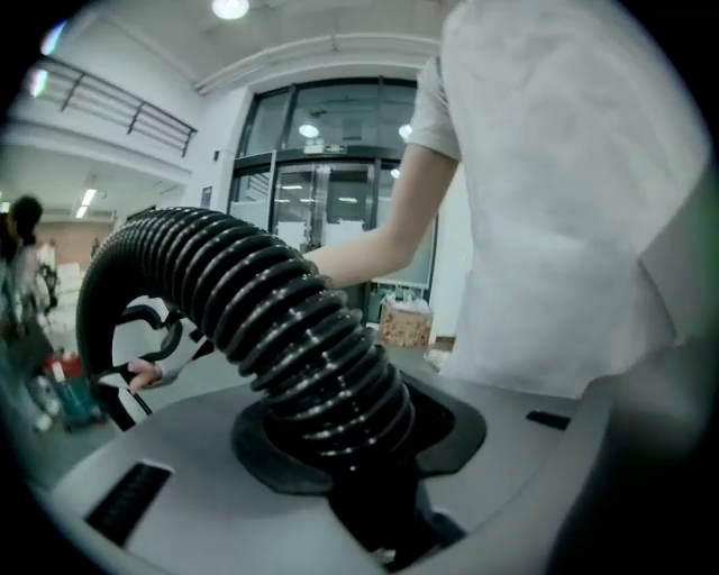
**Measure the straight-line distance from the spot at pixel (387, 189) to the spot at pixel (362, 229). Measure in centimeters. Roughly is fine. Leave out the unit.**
70

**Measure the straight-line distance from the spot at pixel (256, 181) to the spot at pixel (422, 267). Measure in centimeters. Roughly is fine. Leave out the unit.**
314

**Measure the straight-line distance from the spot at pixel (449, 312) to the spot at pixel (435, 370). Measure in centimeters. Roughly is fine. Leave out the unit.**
91

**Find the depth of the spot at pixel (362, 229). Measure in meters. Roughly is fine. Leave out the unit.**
2.36

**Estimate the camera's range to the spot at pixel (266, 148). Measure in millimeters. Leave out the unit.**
2351

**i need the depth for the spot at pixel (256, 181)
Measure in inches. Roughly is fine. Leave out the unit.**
96

